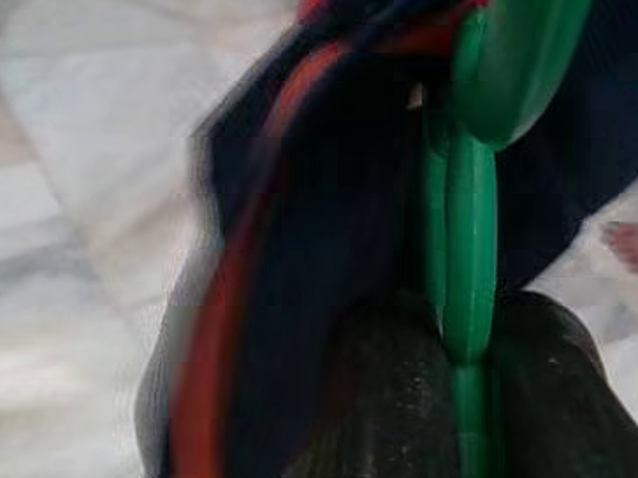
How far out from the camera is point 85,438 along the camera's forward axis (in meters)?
0.843

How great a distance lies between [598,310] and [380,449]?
3.307 feet

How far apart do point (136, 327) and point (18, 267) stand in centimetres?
17.7

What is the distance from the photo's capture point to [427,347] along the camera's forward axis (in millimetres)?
72

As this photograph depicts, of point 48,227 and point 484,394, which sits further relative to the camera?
point 48,227

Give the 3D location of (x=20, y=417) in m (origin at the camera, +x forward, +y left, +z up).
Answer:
(0.854, 0.345, -0.209)

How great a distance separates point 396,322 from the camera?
75mm

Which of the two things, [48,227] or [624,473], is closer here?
[624,473]

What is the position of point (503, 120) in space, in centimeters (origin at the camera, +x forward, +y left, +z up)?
(6.5, -1.7, 1.1)

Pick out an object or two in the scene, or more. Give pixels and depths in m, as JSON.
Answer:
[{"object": "green stem", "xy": [464, 208], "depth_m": 0.070}]

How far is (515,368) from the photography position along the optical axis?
0.222 feet

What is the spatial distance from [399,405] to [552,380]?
1.5 cm

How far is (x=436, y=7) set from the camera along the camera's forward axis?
3.37 inches

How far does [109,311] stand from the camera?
3.073 feet

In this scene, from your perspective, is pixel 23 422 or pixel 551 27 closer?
pixel 551 27

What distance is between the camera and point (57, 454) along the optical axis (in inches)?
32.72

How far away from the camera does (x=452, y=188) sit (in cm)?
7.1
